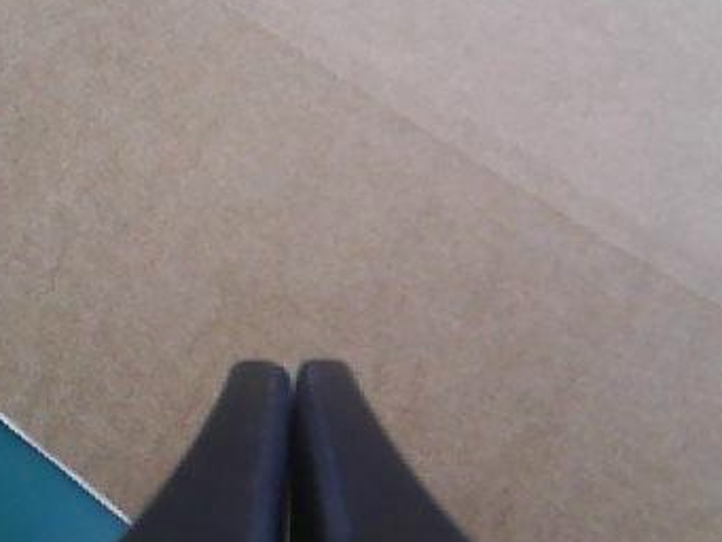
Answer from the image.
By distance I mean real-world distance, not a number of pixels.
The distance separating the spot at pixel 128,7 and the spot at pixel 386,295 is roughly 0.092 metres.
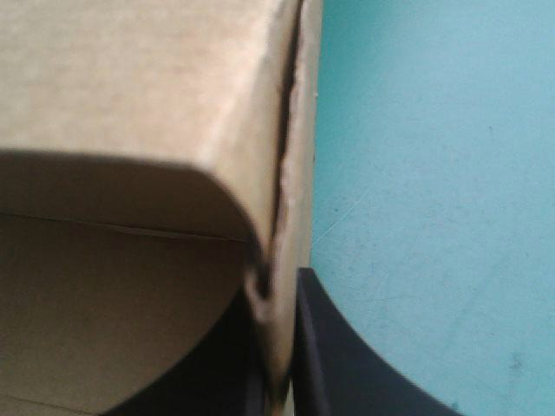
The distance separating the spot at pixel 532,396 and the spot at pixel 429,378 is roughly 0.046 metres.
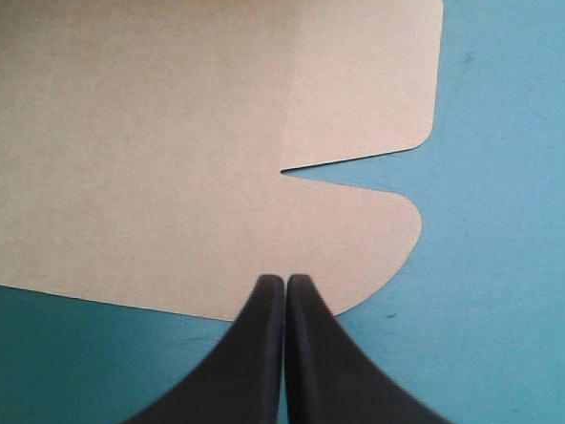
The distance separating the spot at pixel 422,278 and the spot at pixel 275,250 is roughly 0.095 metres.
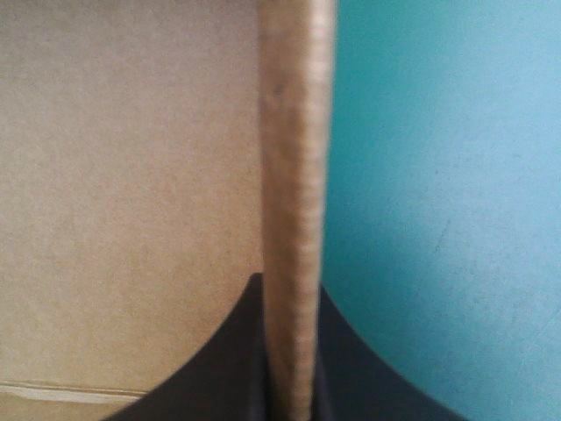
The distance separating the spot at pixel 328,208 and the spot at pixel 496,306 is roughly 0.138 metres.
